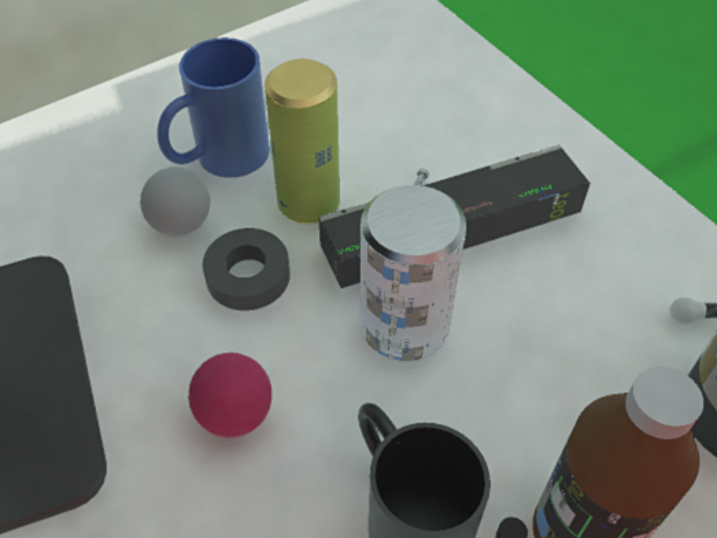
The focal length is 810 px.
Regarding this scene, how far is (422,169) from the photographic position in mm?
695

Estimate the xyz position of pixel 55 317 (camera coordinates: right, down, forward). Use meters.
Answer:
(-0.231, 0.037, 0.600)

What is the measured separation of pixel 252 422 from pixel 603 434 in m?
0.22

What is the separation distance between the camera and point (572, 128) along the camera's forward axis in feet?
2.42

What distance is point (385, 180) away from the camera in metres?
0.70

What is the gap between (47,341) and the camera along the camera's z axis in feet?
1.93

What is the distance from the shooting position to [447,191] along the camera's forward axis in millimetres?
643

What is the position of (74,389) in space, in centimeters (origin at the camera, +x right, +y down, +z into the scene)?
(-20.2, 8.6, 56.3)

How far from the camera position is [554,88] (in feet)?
6.96

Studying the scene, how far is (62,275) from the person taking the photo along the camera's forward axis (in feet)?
2.05

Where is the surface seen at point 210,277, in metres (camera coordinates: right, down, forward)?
(-0.113, 0.007, 0.612)

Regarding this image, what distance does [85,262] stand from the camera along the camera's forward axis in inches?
25.38

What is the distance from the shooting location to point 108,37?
0.86m
